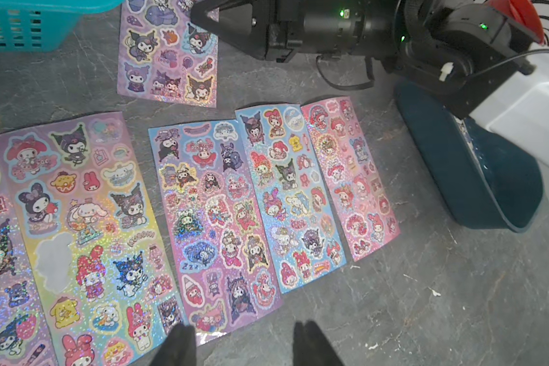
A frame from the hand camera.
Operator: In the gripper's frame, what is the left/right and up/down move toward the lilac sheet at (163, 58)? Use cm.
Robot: left 7 cm, up 2 cm
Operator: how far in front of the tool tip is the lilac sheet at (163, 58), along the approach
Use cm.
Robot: about 25 cm
